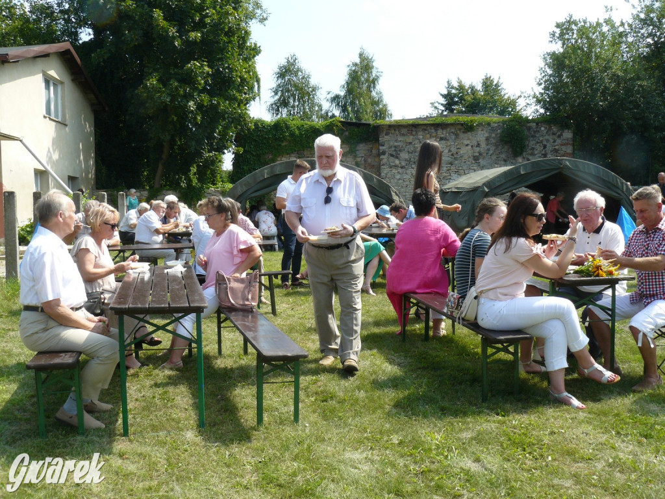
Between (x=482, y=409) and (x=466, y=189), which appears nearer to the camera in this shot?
(x=482, y=409)

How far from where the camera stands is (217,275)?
457 centimetres

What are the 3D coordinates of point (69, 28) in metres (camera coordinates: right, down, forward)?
(-10.60, -8.92, 22.80)

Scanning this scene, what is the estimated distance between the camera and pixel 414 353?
5.18 m

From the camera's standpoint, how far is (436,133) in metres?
21.2

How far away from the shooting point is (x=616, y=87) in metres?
22.8

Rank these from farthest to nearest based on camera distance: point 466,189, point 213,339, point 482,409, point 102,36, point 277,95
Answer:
1. point 277,95
2. point 102,36
3. point 466,189
4. point 213,339
5. point 482,409

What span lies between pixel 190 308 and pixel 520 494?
2.01 m

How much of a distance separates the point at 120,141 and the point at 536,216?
2235 cm

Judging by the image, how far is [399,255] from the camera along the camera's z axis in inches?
223

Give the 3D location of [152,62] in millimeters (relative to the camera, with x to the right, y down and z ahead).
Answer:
(-6429, -6684, 20156)

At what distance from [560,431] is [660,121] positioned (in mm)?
23521

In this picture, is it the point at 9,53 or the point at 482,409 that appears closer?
the point at 482,409

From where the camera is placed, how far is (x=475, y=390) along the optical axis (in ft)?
13.5

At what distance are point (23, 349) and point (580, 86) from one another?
76.6ft

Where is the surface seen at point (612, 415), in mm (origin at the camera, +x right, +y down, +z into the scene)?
(1808, 1070, 3645)

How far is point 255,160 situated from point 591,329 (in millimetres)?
17775

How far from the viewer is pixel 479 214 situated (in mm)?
5031

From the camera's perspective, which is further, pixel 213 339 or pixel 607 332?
pixel 213 339

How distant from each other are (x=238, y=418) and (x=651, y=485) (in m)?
2.34

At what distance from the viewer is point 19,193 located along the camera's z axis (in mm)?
15672

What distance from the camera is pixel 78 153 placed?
20.2m

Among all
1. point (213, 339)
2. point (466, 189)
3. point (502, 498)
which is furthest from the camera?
point (466, 189)
